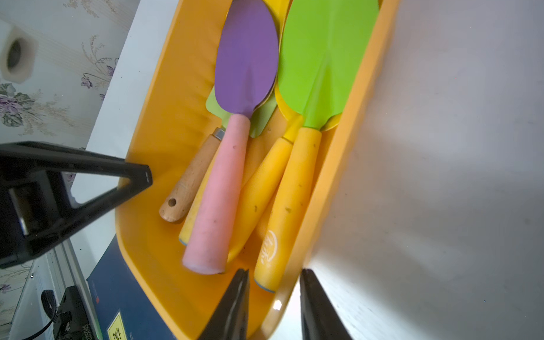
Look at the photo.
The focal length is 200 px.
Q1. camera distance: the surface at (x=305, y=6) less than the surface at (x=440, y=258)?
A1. nope

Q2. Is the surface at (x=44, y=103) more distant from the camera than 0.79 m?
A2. nope

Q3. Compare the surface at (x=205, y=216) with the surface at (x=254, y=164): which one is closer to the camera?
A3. the surface at (x=205, y=216)

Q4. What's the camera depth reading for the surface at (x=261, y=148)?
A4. 0.163 m

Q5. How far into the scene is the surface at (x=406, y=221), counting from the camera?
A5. 0.117 m

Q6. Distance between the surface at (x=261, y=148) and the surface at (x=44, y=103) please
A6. 0.481 m

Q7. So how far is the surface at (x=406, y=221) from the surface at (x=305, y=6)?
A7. 0.143 m

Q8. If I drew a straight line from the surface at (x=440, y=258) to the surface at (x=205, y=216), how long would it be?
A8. 0.132 m

